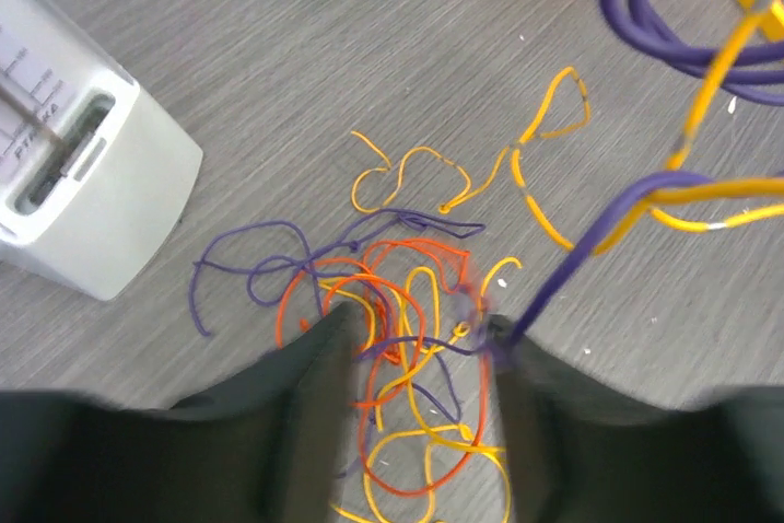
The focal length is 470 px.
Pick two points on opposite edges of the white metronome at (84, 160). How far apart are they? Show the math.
Real size ≈ 10.9 cm
Edge pixels: (84, 33), (84, 292)
Size in the image = 292 − 33 = 259 px
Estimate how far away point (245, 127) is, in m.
0.266
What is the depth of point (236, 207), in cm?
25.3
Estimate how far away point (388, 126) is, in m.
0.283
